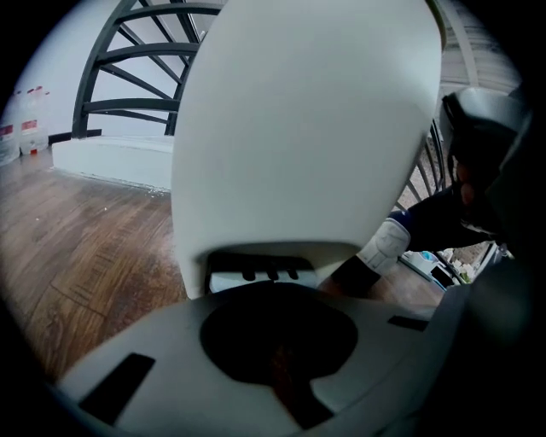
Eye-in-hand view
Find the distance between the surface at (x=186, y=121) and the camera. 5.7 cm
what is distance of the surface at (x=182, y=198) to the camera 6.2 cm
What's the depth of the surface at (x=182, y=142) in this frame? 5.9 cm
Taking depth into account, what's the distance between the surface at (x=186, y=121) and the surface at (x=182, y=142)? 1.3 cm
